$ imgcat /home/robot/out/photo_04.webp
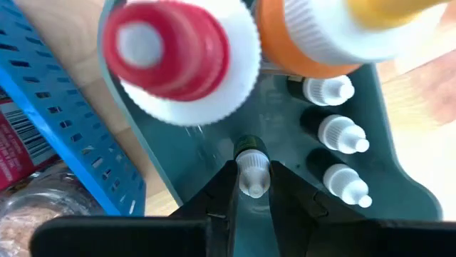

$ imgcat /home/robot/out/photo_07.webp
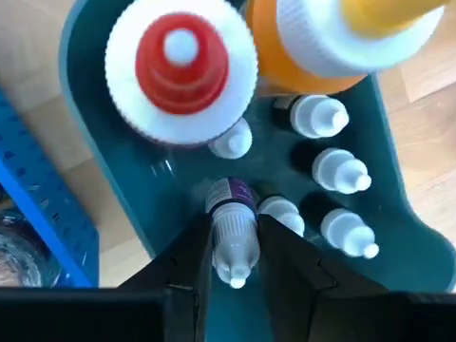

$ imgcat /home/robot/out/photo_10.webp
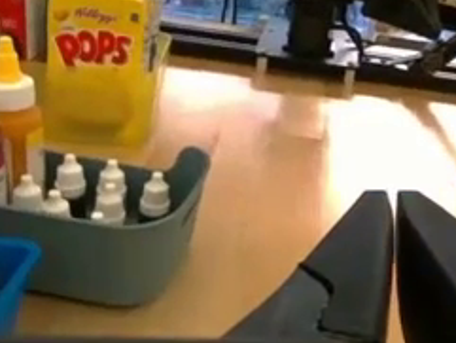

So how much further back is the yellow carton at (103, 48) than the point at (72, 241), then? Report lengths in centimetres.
approximately 16.9cm
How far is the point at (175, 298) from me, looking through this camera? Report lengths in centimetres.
approximately 36.7cm
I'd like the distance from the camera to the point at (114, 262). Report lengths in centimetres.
approximately 34.1cm
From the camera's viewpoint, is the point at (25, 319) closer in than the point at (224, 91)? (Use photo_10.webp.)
yes
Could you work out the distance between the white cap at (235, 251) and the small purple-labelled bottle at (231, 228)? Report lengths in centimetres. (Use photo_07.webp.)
approximately 0.7cm
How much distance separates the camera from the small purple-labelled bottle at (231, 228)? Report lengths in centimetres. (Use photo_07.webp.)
approximately 9.4cm
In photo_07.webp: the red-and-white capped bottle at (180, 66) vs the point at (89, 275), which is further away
the point at (89, 275)
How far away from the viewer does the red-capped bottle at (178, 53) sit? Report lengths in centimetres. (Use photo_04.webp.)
approximately 3.1cm
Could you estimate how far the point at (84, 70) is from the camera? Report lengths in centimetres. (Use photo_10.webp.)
approximately 50.8cm
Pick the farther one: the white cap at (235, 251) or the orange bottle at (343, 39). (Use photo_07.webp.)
the white cap
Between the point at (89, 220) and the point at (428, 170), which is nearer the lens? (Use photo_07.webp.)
the point at (89, 220)
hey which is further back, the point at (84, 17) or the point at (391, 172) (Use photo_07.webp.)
the point at (391, 172)
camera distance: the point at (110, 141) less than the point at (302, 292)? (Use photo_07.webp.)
no
